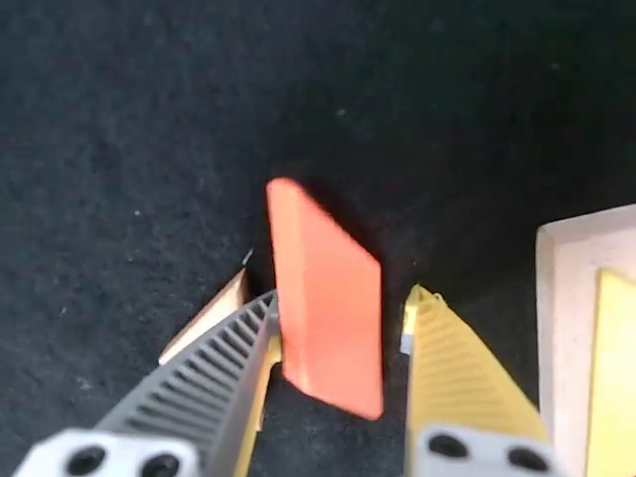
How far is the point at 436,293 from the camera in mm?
111

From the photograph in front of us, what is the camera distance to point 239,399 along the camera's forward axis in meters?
0.088

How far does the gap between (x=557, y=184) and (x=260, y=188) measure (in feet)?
0.207

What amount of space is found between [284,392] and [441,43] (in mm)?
97

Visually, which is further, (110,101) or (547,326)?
(547,326)

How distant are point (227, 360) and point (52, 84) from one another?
0.211ft

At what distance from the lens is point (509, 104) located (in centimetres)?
8.8

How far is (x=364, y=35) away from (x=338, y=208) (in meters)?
0.035

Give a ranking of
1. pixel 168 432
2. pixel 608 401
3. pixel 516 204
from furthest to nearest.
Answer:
pixel 608 401 → pixel 516 204 → pixel 168 432

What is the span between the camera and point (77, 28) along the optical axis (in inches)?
3.21

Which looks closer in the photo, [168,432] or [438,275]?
[168,432]

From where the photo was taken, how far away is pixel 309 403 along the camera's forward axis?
0.131 meters

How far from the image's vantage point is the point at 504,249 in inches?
4.10

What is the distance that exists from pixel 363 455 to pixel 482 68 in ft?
0.384

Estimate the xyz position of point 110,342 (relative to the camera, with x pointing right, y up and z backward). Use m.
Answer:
(-0.052, -0.029, -0.120)

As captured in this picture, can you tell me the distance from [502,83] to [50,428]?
0.506 feet

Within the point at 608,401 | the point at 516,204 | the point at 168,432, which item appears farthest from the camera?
the point at 608,401

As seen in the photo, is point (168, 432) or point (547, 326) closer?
point (168, 432)

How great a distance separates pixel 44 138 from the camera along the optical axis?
9.2 cm

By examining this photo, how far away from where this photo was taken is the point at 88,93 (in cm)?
8.8

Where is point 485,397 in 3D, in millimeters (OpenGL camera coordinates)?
(34, -31, -85)

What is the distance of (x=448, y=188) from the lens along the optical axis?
97mm

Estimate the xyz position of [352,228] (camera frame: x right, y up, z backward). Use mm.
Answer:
(10, 1, -102)
